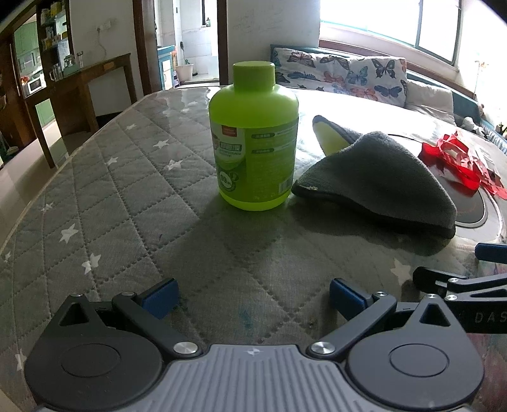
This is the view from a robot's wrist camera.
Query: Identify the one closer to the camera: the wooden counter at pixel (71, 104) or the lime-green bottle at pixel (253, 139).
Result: lime-green bottle
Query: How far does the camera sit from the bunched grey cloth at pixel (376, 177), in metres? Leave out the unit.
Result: 0.187
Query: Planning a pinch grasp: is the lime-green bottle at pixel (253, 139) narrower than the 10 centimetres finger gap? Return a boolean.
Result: true
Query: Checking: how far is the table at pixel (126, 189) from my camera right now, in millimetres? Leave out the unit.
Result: 227
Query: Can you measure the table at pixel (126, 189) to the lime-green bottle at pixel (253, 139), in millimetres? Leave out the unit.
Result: 159
